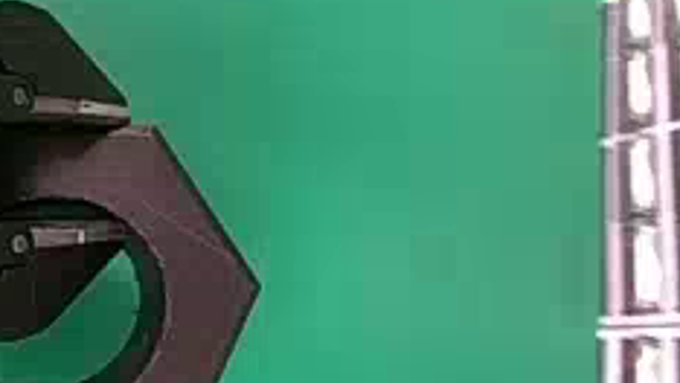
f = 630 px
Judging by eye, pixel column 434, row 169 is 0.388 m from the camera.
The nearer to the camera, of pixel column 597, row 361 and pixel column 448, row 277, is pixel column 448, row 277.
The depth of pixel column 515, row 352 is 0.408 m.
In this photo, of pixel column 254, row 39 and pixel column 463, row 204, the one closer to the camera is pixel column 254, row 39.
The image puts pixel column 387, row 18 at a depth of 0.384 m.
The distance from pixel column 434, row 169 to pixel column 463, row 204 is 0.033 m.
